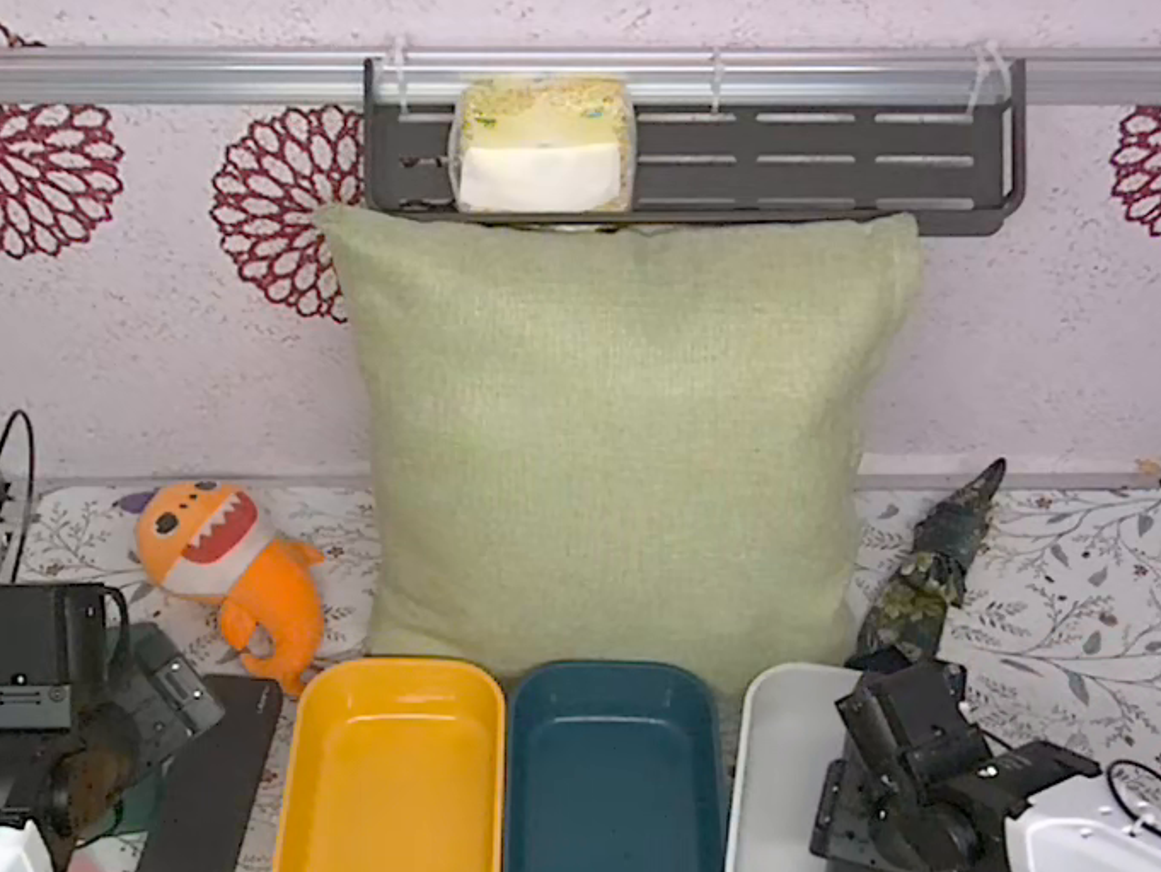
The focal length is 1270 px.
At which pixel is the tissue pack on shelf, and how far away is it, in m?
(522, 147), 0.922 m
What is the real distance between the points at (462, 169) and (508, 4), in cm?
12.9
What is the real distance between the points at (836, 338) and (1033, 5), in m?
0.31
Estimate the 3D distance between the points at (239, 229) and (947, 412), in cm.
68.4
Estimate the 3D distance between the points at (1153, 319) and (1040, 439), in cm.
15.7
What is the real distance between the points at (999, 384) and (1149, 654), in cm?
28.4
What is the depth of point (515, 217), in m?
0.92
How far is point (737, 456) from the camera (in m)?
0.90
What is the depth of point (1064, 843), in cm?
60.9
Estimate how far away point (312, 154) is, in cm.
101.8
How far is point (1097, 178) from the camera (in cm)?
104.5
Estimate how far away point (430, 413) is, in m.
0.93
